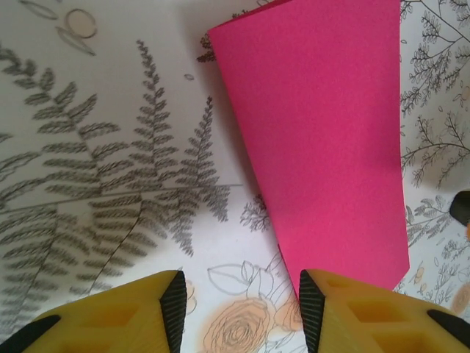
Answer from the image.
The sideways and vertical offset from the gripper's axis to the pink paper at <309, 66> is 2.6 centimeters right and 6.2 centimeters up.
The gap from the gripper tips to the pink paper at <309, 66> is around 8.4 centimeters.
